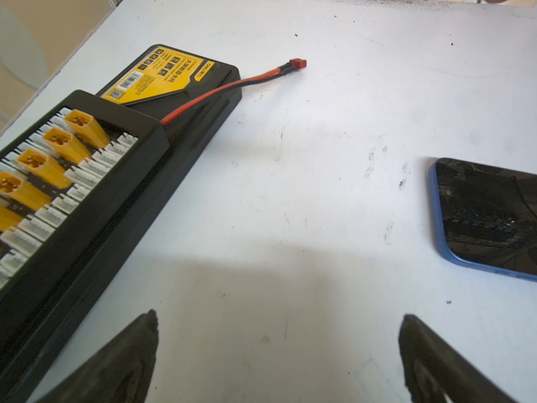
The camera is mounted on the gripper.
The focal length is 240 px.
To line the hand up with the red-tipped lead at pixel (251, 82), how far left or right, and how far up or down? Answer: left 2 cm / up 7 cm
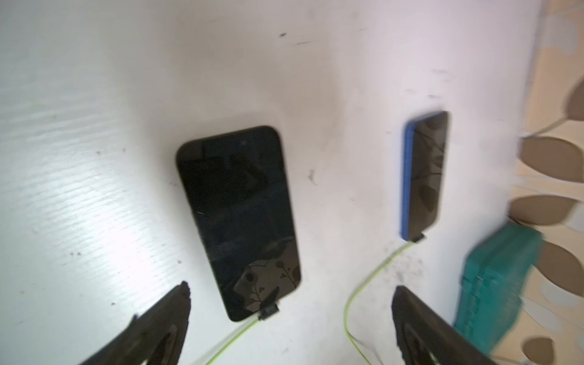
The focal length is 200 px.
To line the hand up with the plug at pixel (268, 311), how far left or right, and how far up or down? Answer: left 2 cm / down 10 cm
